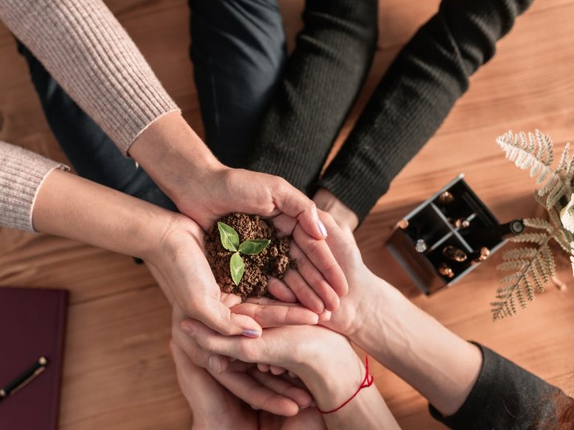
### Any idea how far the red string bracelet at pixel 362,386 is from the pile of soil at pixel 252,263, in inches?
5.6 inches

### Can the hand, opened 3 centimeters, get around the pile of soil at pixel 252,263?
no

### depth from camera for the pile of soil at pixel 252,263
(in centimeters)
64.4 centimeters

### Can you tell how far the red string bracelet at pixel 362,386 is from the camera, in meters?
0.650 meters

